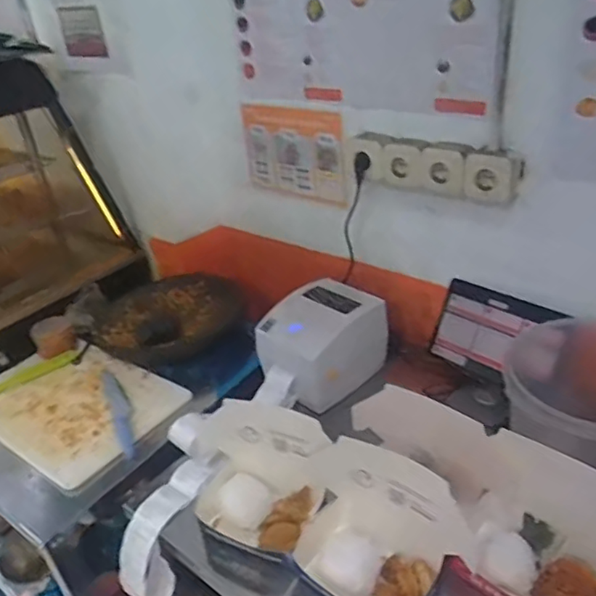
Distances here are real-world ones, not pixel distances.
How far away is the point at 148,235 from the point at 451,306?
2.806ft

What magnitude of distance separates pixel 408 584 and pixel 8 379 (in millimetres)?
957

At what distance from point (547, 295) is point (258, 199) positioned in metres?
0.69

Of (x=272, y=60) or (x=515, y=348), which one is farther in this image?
(x=272, y=60)

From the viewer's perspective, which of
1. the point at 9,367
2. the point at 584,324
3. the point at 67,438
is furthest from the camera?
the point at 9,367

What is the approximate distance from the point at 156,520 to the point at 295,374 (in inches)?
13.84

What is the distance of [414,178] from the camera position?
1030mm

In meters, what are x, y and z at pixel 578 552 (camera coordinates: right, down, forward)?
(0.375, 0.340, 0.771)

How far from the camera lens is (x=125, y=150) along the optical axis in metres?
1.46

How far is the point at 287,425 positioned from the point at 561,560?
0.41 m

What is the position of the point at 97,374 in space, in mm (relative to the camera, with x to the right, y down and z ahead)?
(-442, 170, 1283)

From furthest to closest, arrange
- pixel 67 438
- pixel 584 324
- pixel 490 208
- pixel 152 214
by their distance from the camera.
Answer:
pixel 152 214, pixel 67 438, pixel 490 208, pixel 584 324

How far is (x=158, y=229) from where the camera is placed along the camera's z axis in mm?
1531

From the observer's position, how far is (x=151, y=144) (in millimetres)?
1445

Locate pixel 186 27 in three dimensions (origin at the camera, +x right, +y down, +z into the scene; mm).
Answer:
(-243, -588, 1257)

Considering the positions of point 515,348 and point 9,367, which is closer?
point 515,348

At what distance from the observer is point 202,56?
127.7 cm

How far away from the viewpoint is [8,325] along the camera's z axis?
1.33 metres

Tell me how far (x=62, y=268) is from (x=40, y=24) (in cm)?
61.2

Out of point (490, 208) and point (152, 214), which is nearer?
point (490, 208)

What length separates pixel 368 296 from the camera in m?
1.13

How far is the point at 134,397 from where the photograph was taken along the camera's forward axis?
3.943 ft

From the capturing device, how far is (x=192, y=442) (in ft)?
3.14
